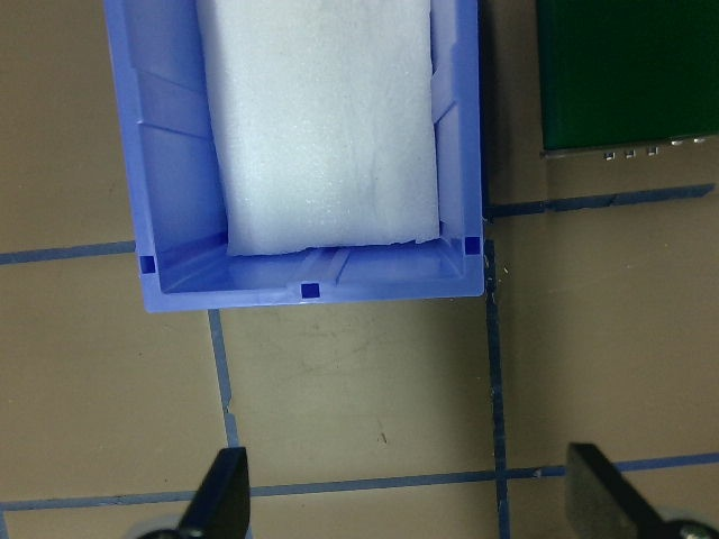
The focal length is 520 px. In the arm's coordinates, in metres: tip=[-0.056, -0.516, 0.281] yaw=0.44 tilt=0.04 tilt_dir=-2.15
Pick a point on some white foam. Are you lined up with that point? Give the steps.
White foam: pixel (318, 83)
Where the gripper would land: (391, 293)
Offset right in the image ≈ -0.052 m
Offset up in the image ≈ 0.166 m
Image right, in the arm's axes = (cos(yaw), sin(yaw)) = (cos(0.44), sin(0.44)) = (0.905, 0.426)
Image up, in the arm's axes = (-sin(yaw), cos(yaw)) = (-0.426, 0.905)
Move = offset right × image right + offset up × image up = -0.052 × (0.905, 0.426) + 0.166 × (-0.426, 0.905) = (-0.118, 0.128) m
Goal = tip + move = (-0.056, -0.516) + (-0.118, 0.128) = (-0.174, -0.388) m
Length of the move = √((-0.118)² + 0.128²) = 0.174 m
Lined up (within 0.02 m)? 0.174 ≥ 0.02, so no
